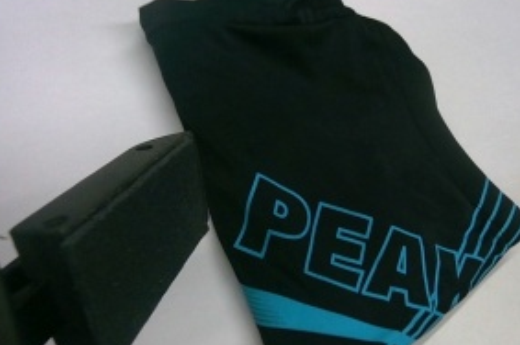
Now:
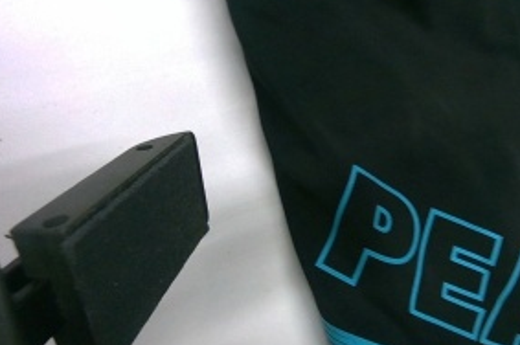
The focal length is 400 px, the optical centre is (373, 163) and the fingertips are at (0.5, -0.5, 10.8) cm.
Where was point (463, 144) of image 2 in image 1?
[342, 156]
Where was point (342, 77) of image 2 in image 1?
[246, 114]
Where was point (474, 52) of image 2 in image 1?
[349, 93]
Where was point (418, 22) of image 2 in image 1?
[303, 76]
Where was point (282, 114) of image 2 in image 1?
[203, 142]
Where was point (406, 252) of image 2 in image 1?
[301, 231]
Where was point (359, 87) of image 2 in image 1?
[259, 120]
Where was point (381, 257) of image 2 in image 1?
[281, 235]
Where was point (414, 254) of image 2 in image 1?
[307, 232]
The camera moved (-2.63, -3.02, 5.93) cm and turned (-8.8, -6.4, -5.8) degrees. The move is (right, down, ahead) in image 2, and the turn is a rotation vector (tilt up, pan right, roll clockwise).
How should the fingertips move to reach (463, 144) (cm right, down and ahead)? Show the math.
Match in image 1: (342, 156)
Lens distortion: small
With the camera's turn undone = (342, 156) rotated by (8.8, 6.4, 5.8) degrees = (391, 93)
Parallax in x = 391 − 463 = -72 px
Pixels from centre = 391 − 373 = 18 px
Depth = (focal length × move right − pixels from centre × move ahead) ÷ parallax = (400 × (-2.63) − 18 × 5.93) ÷ (-72) = (-1052 − 106.74) ÷ (-72) = -1158.74 ÷ (-72) = 16.1 cm
Right of the camera = (x − centre x) × depth ÷ focal length = (463 − 373) × 16.1 ÷ 400 = 3.6 cm
Down from the camera = (y − centre y) × depth ÷ focal length = (144 − 163) × 16.1 ÷ 400 = -0.8 cm
Offset = (right, down, depth) − fingertips = (3.6, -0.8, 16.1) − (0.5, -0.5, 10.8) = (3.1, -0.3, 5.3) cm
If I closed now, would that point be between the fingertips? no
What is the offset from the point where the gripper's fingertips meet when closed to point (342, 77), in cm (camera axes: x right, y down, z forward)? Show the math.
Match in image 1: (246, 114)
Lens distortion: small
With the camera's turn undone = (246, 114) rotated by (8.8, 6.4, 5.8) degrees = (299, 42)
Parallax in x = 299 − 342 = -43 px
Pixels from centre = 299 − 373 = -74 px
Depth = (focal length × move right − pixels from centre × move ahead) ÷ parallax = (400 × (-2.63) − (-74) × 5.93) ÷ (-43) = (-1052 − (-438.82)) ÷ (-43) = -613.18 ÷ (-43) = 14.3 cm
Right of the camera = (x − centre x) × depth ÷ focal length = (342 − 373) × 14.3 ÷ 400 = -1.1 cm
Down from the camera = (y − centre y) × depth ÷ focal length = (77 − 163) × 14.3 ÷ 400 = -3.1 cm
Offset = (right, down, depth) − fingertips = (-1.1, -3.1, 14.3) − (0.5, -0.5, 10.8) = (-1.6, -2.6, 3.5) cm
If I closed now, would that point be between the fingertips? no
